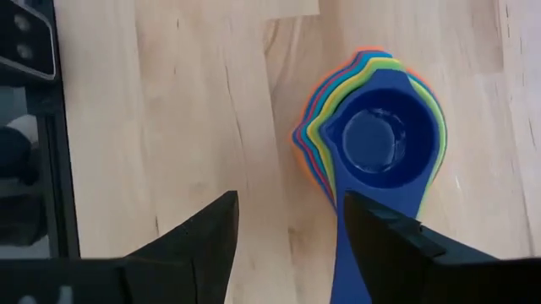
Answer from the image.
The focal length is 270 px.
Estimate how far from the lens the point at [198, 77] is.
0.205 m.
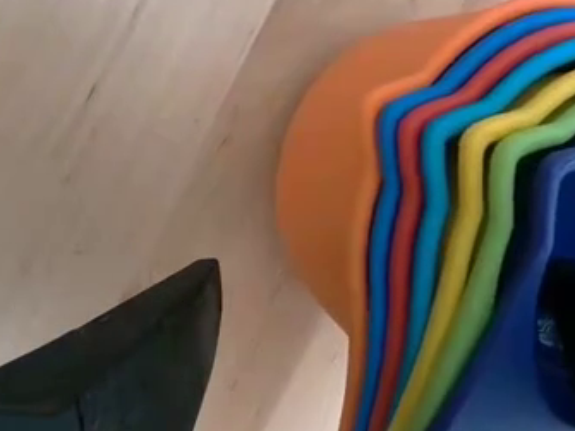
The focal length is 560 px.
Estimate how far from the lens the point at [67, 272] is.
0.123 m.
